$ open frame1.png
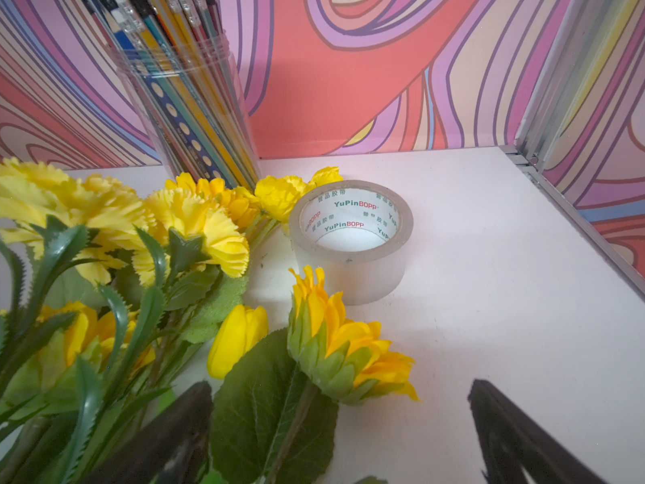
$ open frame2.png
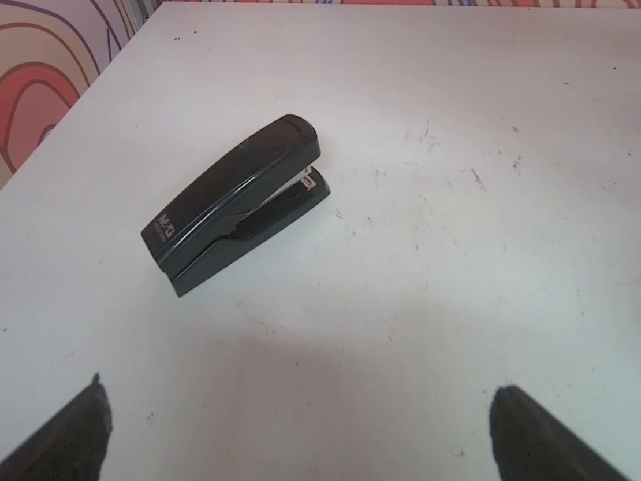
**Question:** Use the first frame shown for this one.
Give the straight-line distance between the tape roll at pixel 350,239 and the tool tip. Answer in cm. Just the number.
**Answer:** 17.4

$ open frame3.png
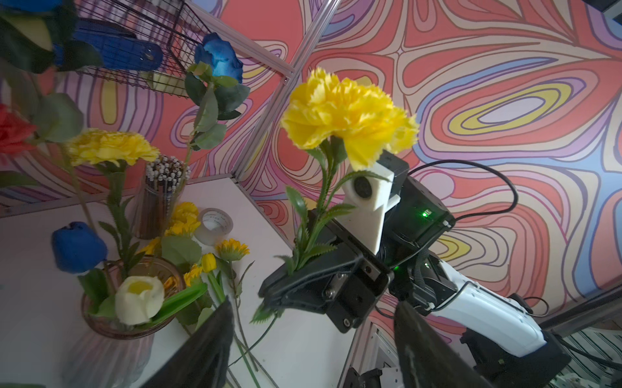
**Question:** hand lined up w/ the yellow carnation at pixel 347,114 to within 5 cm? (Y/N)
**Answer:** N

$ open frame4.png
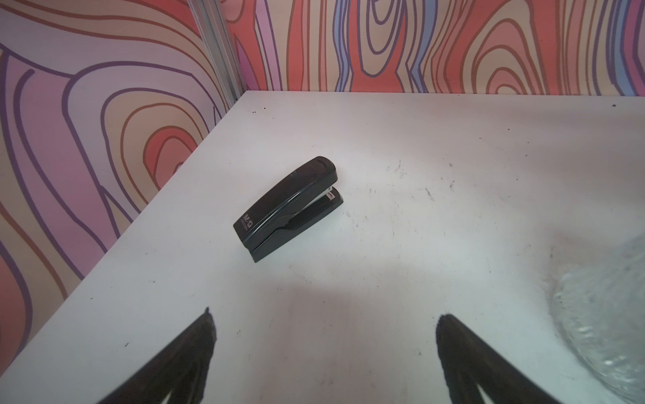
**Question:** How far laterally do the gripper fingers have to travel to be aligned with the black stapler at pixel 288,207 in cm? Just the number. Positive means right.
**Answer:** -3.0

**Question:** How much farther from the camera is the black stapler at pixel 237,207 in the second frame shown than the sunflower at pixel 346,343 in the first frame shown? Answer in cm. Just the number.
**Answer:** 6.4

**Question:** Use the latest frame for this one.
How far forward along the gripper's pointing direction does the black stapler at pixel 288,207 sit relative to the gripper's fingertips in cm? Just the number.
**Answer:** 10.2

